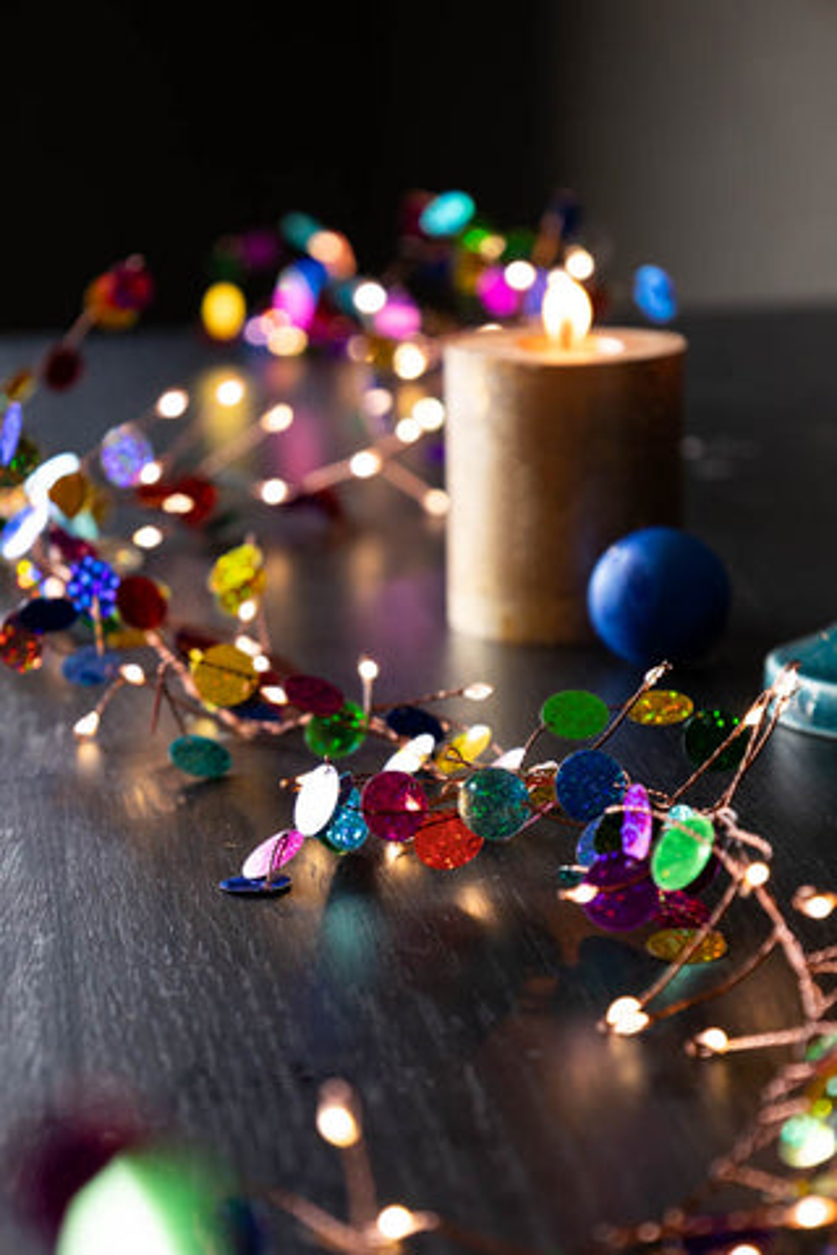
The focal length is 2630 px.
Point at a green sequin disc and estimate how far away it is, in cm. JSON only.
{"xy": [681, 848], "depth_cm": 56.6}
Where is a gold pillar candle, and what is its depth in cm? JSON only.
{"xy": [553, 469], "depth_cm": 78.1}
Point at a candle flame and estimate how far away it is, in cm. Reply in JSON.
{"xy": [566, 309], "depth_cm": 79.3}
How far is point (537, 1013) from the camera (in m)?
0.57
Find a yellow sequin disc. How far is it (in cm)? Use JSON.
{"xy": [678, 945], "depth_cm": 59.5}
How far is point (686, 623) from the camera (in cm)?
75.9
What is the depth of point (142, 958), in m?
0.60
